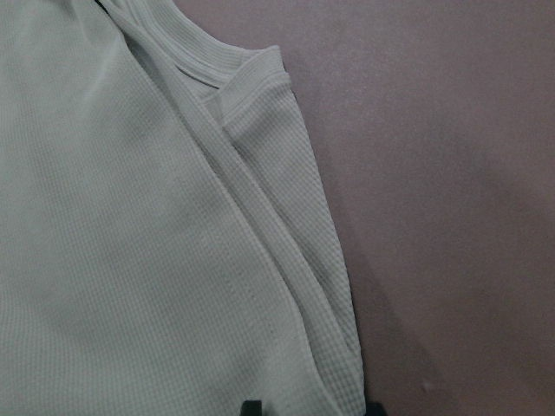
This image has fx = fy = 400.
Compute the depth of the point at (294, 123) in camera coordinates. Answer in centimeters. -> 19.1 centimeters.
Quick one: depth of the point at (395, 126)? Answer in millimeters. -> Maybe 181 millimeters.
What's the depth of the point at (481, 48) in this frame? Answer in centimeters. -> Roughly 18.0 centimeters from the viewpoint.
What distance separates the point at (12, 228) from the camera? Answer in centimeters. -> About 22.3 centimeters from the camera.
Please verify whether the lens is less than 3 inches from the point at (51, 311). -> Nope
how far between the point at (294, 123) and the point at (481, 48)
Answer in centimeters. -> 9.0 centimeters or so.
